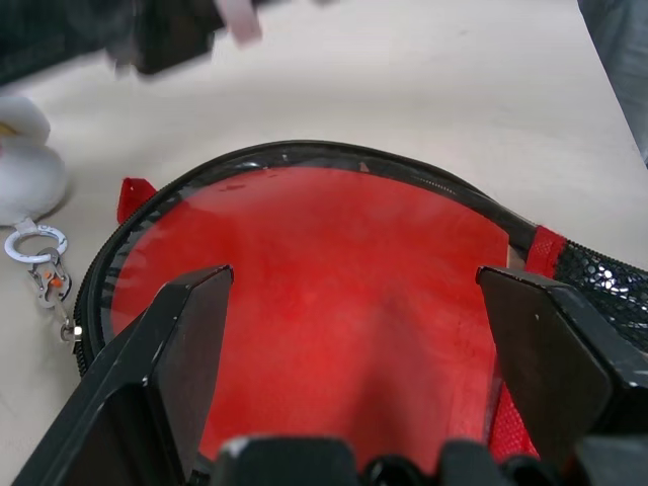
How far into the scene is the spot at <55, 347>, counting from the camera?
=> Seen from the camera, the spot at <55, 347> lies at a depth of 154 mm.
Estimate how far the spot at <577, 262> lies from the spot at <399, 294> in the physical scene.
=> The estimated distance from the spot at <577, 262> to the spot at <399, 294> is 74 mm.
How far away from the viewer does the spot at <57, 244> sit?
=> The estimated depth of the spot at <57, 244> from the camera is 186 mm.
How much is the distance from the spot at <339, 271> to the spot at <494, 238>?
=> The Euclidean distance from the spot at <339, 271> to the spot at <494, 238> measures 71 mm.
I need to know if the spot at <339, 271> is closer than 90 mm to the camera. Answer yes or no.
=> No
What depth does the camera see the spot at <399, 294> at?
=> From the lens, the spot at <399, 294> is about 149 mm away.
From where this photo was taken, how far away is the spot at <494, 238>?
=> The camera is separated from the spot at <494, 238> by 170 mm.
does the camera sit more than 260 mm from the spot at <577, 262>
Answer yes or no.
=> No
